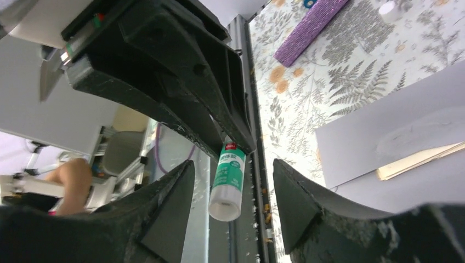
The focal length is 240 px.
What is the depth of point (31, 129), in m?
1.866
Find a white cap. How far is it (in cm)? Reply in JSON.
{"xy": [390, 12], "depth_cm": 33.2}
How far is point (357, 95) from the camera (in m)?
0.321
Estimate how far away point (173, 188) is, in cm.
10.0
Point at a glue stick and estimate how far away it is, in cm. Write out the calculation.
Location: (228, 183)
Opposite edges: (215, 177), (243, 181)
Apparent span = √((243 − 215)² + (181 − 177)²) = 28 px
Actual span ≈ 1.9 cm
Distance = focal length × actual span ÷ apparent span = 240 × 1.9 ÷ 28 = 16.3 cm
